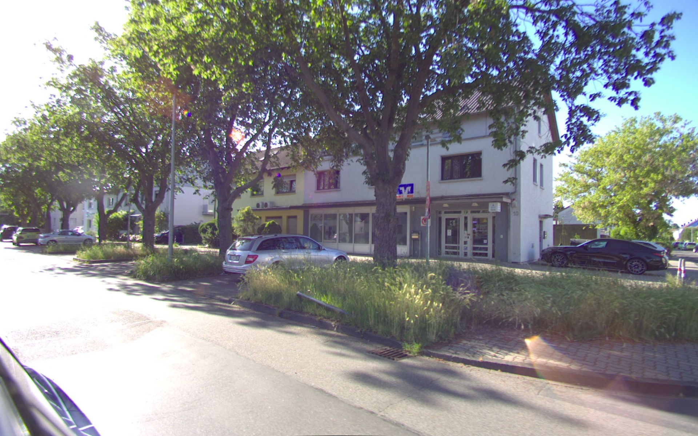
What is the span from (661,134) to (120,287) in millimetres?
40625

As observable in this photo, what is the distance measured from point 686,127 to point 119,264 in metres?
44.6

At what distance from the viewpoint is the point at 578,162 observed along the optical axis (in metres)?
33.6

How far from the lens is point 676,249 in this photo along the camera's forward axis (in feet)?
94.3

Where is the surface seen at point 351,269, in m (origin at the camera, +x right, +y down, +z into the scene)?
(0.17, 1.05, 7.46)

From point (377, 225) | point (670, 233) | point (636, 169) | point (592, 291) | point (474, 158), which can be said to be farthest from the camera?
point (670, 233)

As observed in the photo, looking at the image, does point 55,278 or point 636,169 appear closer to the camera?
point 55,278

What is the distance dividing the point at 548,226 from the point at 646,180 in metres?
13.8

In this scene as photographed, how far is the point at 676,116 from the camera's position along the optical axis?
30.9 m

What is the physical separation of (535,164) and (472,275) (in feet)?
52.6

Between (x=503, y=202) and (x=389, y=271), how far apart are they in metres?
11.4

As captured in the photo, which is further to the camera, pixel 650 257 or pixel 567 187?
pixel 567 187

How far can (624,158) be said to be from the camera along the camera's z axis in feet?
94.4

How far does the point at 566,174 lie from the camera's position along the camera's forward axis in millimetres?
35406

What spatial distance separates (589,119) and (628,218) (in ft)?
110

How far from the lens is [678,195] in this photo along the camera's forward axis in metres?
30.9

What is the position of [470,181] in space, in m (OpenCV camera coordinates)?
(6.39, -1.75, 18.30)

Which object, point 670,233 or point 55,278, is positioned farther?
point 670,233

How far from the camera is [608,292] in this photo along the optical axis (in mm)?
6243

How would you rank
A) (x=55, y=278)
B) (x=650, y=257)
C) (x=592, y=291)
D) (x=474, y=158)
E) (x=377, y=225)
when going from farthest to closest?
(x=474, y=158)
(x=650, y=257)
(x=55, y=278)
(x=377, y=225)
(x=592, y=291)

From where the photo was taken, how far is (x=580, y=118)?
331 inches

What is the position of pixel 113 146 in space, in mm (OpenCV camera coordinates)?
(-11924, -3510, 18785)

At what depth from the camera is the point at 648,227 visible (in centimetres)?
3007
